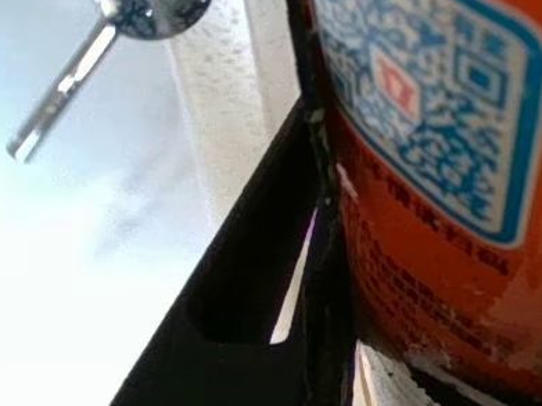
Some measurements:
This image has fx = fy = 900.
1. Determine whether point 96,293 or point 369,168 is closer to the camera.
Going with point 369,168.
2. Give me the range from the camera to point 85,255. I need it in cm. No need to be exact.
61 centimeters or so.
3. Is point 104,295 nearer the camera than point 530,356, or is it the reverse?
Point 530,356 is the nearer one.
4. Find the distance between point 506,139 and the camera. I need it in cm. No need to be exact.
6 centimeters.
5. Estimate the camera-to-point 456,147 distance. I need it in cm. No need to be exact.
Close to 7 centimeters.
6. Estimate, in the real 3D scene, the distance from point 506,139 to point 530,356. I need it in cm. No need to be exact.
Looks like 3 centimeters.
